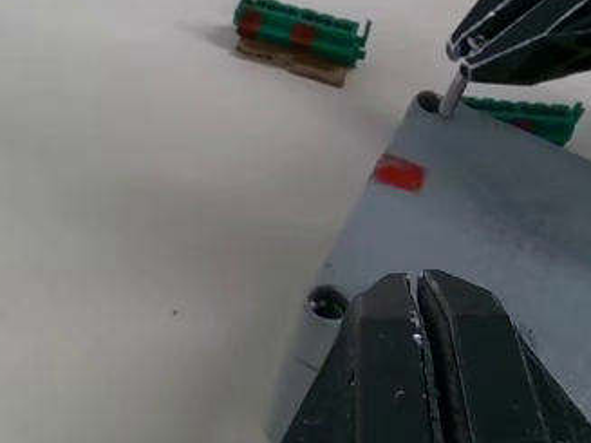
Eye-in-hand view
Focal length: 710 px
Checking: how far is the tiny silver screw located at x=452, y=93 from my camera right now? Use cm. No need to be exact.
15
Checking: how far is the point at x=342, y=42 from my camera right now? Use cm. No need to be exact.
25
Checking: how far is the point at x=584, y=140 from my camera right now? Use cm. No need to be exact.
25
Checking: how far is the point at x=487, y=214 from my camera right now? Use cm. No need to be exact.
14
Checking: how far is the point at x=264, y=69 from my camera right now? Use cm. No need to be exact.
25
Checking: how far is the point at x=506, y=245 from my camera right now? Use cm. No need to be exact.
14
